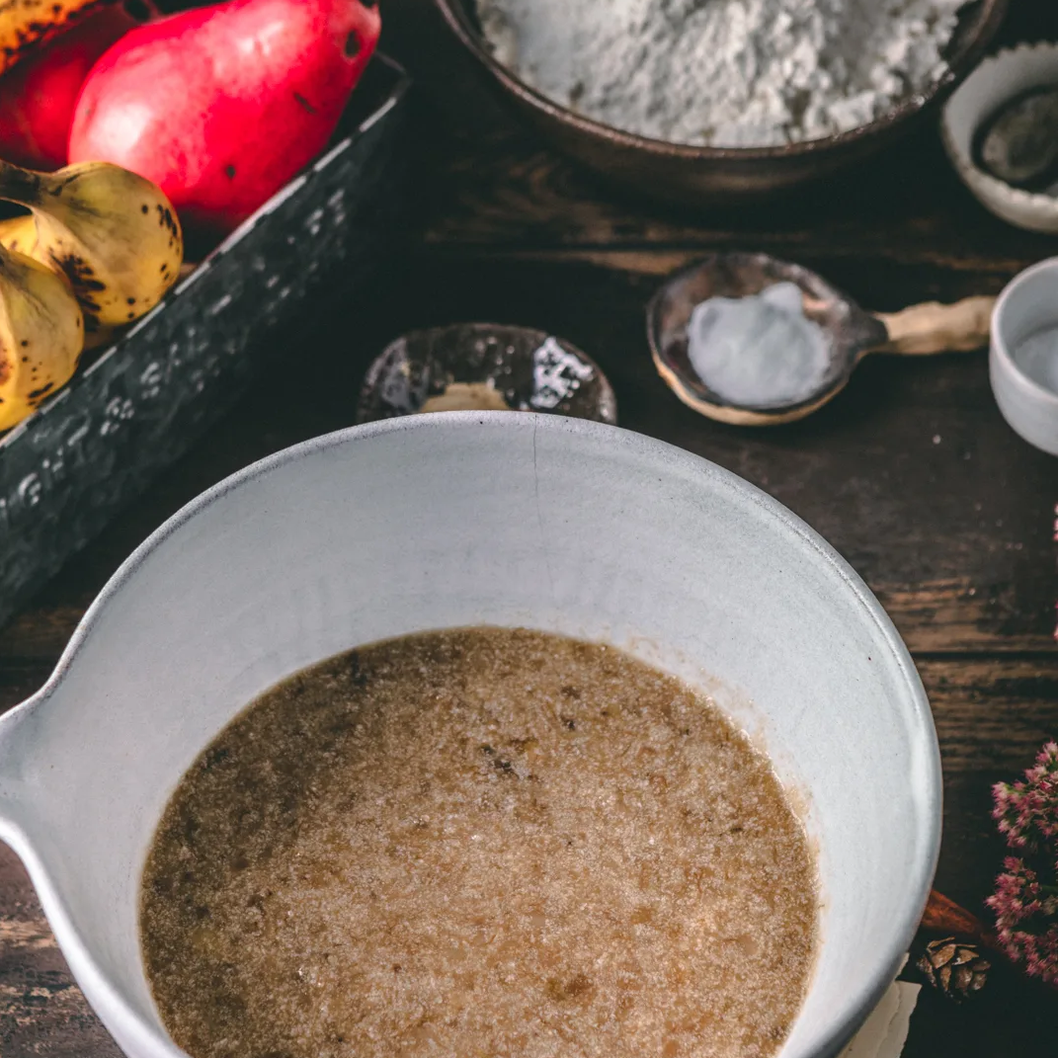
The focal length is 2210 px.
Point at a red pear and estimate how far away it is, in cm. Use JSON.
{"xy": [230, 92], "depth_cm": 57.8}
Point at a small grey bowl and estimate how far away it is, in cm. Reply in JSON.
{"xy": [491, 367], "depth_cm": 63.0}
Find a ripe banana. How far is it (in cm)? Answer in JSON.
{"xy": [98, 234], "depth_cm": 54.8}
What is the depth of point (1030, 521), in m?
0.614
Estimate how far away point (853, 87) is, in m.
0.632
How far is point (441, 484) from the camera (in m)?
0.525
